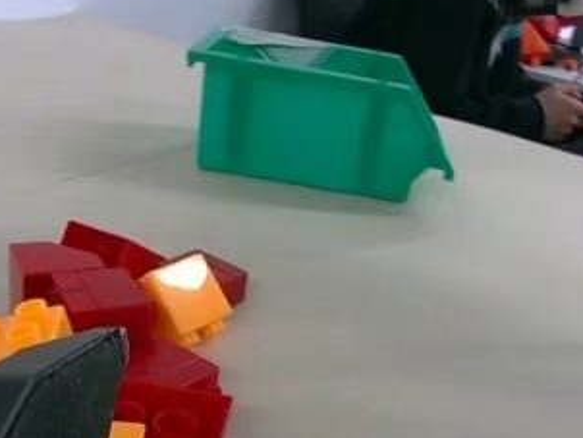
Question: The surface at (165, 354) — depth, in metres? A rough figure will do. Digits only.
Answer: 0.27

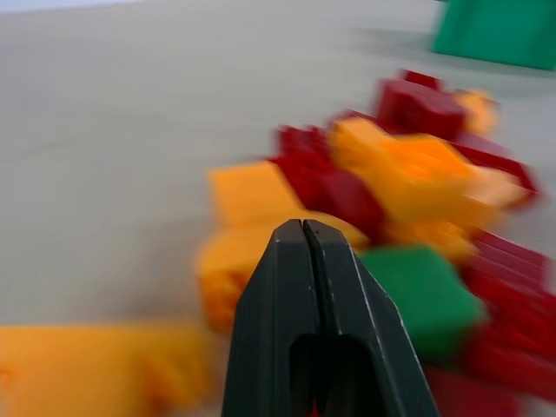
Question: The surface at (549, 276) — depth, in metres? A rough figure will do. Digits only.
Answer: 0.13

